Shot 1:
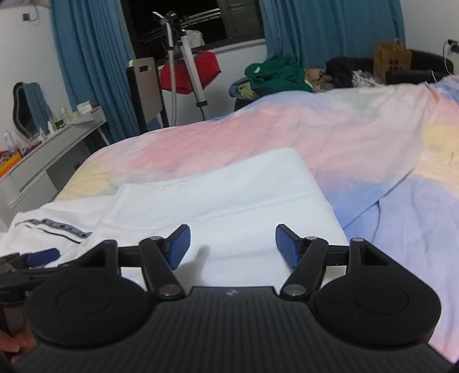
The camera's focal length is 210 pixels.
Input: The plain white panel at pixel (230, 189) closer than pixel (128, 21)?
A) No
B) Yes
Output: B)
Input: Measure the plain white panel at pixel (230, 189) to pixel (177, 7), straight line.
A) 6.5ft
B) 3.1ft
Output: A)
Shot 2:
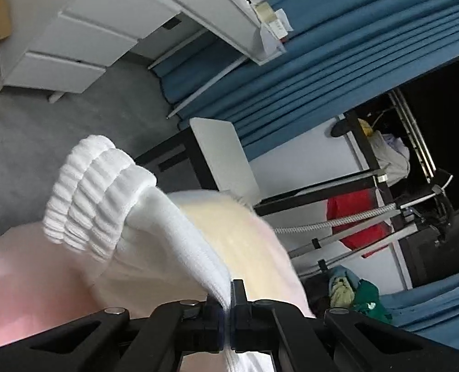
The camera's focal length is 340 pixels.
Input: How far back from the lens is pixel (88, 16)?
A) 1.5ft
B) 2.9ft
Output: B)
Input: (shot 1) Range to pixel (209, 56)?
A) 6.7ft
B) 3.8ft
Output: B)
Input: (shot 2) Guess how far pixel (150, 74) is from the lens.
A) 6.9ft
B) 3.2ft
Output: A)
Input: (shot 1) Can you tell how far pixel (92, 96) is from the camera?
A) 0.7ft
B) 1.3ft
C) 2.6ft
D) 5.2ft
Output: D)
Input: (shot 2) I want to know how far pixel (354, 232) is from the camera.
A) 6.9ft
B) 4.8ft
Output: B)
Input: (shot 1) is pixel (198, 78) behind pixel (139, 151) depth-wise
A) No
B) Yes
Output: B)
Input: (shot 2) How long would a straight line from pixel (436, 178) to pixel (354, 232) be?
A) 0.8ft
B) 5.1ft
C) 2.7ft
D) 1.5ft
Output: D)
